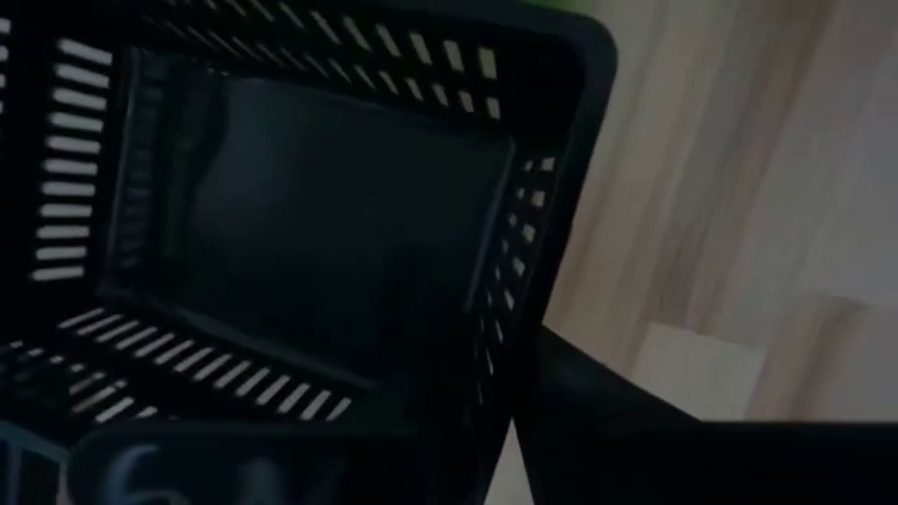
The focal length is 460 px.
[request] Which way should the end effector shift to line up with the black basket located at (303, 240), left or right? Answer in a sentence.
[reply] In the photo, the black basket located at (303, 240) is found to the left of the gripper.
[request] Along the approach direction, how far is the black basket located at (303, 240) past the fingertips? Answer in a sentence.
[reply] Looking down the gripper's axis, the fingertips are behind the black basket located at (303, 240) by 68 millimeters.
